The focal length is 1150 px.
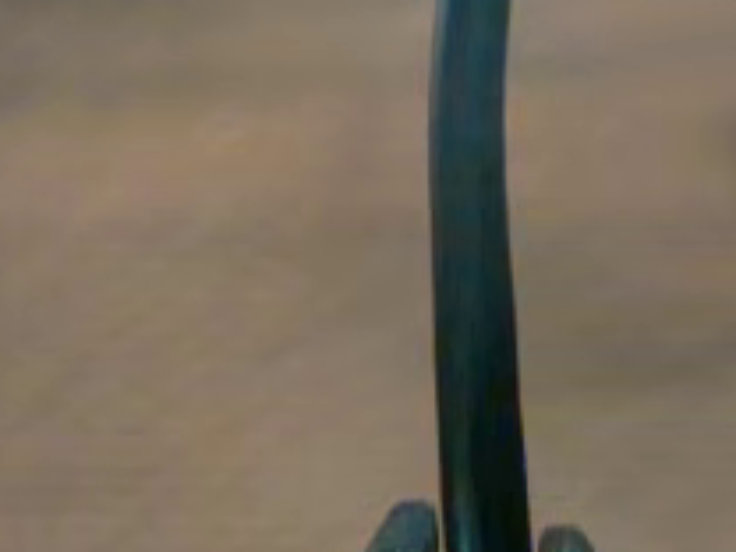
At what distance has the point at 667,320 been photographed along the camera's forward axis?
32.0cm

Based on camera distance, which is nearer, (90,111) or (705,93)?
(705,93)

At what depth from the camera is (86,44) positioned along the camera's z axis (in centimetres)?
37.6

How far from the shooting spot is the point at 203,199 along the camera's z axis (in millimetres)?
357

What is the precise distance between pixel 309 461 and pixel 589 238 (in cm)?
10.1

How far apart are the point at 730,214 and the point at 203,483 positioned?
6.62 inches

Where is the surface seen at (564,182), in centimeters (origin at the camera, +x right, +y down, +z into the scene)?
(5.9, -2.8, 33.4)

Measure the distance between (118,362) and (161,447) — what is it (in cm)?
2.8

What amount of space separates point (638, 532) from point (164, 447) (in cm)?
13.5

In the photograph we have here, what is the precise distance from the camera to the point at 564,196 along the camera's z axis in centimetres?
33.4

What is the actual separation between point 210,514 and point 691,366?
0.14m

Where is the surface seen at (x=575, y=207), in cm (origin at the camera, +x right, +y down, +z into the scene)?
(6.1, -2.0, 33.2)

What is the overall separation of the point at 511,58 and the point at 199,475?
15.1 cm

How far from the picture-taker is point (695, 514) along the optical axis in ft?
1.01

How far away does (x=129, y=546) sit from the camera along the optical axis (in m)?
0.34

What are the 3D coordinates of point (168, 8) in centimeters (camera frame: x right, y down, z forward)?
(-6.3, -8.6, 37.3)

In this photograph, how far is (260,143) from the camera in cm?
35.7

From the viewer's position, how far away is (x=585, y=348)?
0.32 meters

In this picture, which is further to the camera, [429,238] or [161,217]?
[161,217]

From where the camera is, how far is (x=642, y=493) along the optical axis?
31.2cm
